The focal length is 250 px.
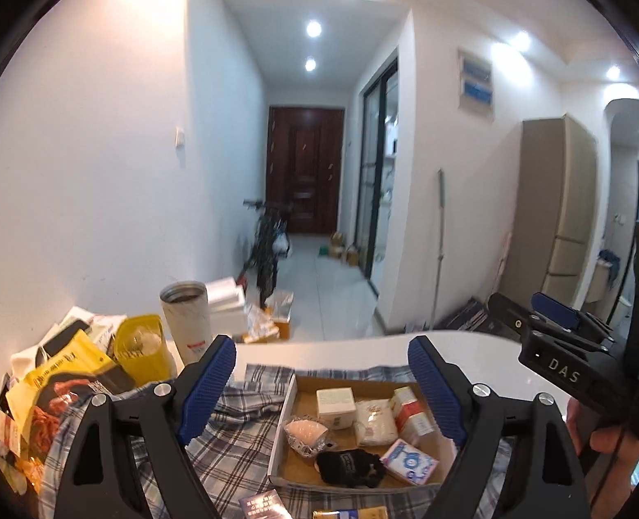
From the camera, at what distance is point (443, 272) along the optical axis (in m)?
1.583

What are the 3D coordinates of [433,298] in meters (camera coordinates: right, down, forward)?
(0.804, 0.273, 1.640)

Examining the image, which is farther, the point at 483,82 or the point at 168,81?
the point at 483,82

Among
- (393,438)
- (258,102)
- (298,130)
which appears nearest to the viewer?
(393,438)

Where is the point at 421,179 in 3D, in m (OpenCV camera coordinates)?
(0.614, -0.487, 1.381)

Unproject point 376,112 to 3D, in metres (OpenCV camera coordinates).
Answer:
(0.598, -1.576, 2.314)

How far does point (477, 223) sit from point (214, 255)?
1.892 meters

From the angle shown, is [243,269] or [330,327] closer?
[330,327]

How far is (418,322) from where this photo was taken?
1712 mm

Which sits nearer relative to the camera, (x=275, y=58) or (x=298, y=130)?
(x=275, y=58)

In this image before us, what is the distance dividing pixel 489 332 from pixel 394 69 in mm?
2297

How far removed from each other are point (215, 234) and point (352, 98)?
2878mm

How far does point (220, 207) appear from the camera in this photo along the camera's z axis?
182.1 cm

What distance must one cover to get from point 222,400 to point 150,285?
2.579 feet

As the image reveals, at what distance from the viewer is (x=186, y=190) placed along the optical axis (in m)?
1.194

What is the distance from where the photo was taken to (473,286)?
1642 millimetres

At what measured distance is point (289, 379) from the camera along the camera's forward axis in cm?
41.4

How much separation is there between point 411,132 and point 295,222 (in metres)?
2.998

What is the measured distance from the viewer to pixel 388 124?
2.164 metres

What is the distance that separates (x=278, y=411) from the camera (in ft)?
1.121

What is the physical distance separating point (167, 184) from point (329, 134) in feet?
10.879

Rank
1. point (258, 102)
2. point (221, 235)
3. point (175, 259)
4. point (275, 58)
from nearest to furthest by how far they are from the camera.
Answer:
point (175, 259) < point (221, 235) < point (275, 58) < point (258, 102)

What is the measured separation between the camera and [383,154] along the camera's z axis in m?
2.260
